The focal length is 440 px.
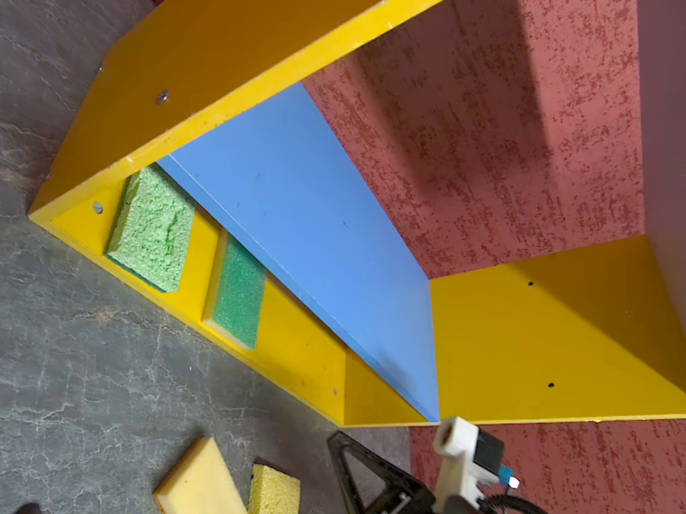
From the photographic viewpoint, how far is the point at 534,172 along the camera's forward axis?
2.438ft

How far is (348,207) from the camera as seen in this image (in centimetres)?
47.8

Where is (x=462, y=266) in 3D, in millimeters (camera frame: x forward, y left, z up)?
(948, -222, -19)

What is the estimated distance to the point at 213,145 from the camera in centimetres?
28.5

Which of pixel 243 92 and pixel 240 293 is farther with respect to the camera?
pixel 240 293

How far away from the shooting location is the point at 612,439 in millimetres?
840

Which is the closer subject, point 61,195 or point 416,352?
point 61,195

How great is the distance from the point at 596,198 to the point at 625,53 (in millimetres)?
250

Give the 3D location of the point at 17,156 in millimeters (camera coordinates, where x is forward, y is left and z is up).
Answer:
(290, 245, 72)

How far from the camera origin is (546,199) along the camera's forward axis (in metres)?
0.790

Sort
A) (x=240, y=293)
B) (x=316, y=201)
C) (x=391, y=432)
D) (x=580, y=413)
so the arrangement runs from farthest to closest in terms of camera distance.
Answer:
(x=391, y=432) → (x=580, y=413) → (x=240, y=293) → (x=316, y=201)

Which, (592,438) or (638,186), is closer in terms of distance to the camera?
(638,186)

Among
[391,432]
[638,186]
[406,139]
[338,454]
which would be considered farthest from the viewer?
[391,432]

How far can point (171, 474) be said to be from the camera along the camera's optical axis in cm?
35.4

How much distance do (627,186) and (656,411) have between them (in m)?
0.360

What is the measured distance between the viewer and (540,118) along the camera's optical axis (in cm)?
66.2

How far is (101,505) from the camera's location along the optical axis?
29.4 cm

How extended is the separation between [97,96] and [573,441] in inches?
35.15

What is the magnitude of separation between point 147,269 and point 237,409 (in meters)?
0.191

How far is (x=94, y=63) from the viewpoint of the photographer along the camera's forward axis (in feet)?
1.251

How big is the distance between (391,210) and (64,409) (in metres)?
0.623

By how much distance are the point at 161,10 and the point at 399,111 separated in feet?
1.193

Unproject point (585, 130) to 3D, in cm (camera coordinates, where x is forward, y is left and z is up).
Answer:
(68.1, -30.9, 15.5)
